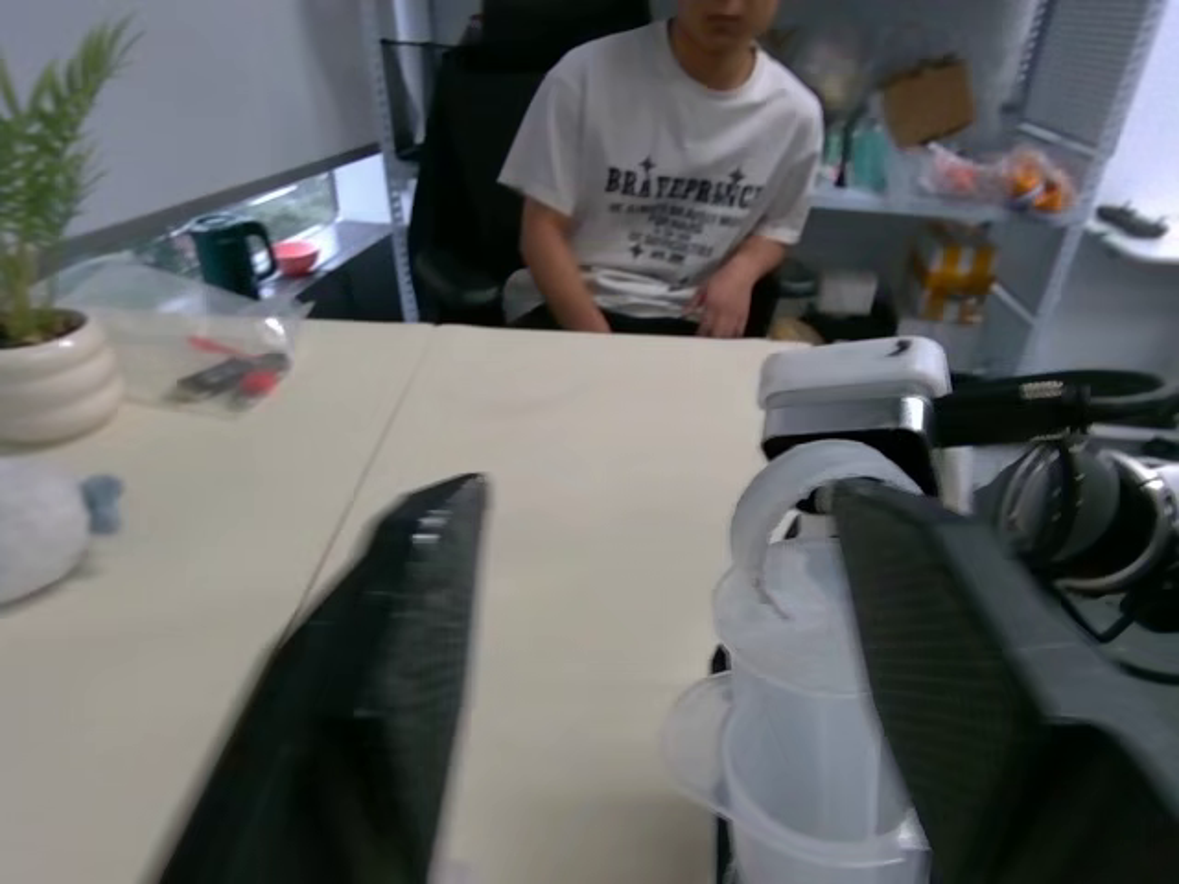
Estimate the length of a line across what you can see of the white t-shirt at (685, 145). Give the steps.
True span ~ 42.0 cm
Opposite edges: (571, 237), (782, 67)
Span in the image = sqrt((782 - 571)**2 + (237 - 67)**2) = 271 px
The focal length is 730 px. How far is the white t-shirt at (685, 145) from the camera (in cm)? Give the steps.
Distance = focal length * true span / span in the image = 730 * 42.0 / 271 = 113.1 cm
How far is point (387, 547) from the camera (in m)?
0.077
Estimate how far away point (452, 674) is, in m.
0.081
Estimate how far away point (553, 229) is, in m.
1.145
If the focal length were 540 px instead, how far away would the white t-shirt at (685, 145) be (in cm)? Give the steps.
Distance = focal length * true span / span in the image = 540 * 42.0 / 271 = 83.7 cm
